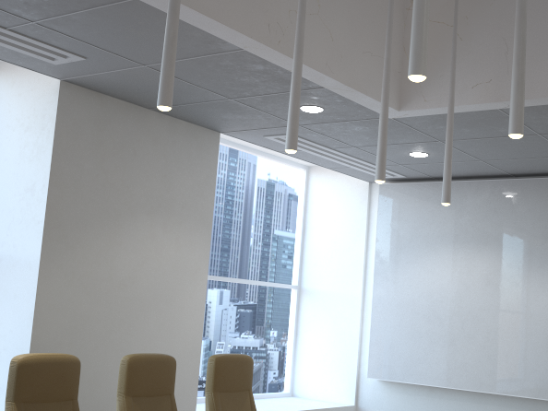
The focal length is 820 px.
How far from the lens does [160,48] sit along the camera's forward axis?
5816 mm

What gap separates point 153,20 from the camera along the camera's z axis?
5257mm

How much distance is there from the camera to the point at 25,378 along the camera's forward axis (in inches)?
175

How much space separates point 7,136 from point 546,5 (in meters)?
4.62

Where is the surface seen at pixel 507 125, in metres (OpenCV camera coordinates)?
(2.07, -0.71, 7.16)

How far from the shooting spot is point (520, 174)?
9.38 meters

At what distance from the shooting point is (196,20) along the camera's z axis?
5.15 m

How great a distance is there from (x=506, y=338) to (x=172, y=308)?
383 centimetres

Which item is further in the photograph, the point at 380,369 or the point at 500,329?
the point at 380,369

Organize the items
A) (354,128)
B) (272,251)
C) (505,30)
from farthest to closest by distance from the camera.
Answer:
(272,251), (354,128), (505,30)

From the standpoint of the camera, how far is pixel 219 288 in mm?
9943

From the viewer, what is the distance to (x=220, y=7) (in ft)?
16.9

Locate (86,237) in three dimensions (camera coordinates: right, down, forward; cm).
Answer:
(-160, 27, 707)

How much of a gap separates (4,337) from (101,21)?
9.60ft

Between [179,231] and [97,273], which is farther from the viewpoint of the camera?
[179,231]

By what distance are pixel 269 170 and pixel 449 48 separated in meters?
4.39

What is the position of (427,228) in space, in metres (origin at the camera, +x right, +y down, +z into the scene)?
(1.88, 0.28, 9.94)

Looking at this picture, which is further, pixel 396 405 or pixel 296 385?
pixel 296 385

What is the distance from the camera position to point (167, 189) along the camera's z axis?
784 cm

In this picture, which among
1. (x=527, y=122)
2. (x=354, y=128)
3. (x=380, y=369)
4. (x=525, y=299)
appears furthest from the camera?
(x=380, y=369)

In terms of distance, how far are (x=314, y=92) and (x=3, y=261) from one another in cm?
297

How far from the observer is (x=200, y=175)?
820cm

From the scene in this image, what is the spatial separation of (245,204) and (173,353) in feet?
9.65
